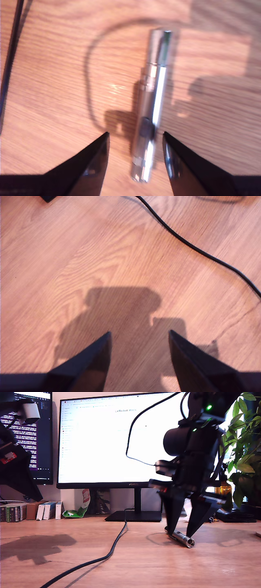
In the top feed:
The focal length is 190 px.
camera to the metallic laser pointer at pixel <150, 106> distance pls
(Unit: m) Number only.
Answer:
0.128
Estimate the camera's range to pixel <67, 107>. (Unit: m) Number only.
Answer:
0.157
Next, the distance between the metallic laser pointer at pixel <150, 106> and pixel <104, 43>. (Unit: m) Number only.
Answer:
0.058
